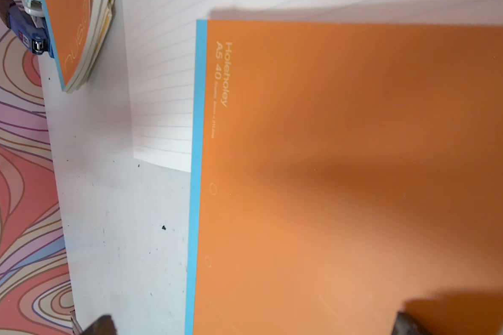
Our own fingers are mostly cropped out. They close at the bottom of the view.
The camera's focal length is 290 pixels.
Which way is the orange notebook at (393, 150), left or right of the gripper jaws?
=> right
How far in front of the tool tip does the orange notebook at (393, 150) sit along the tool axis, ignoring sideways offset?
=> roughly 0.026 m
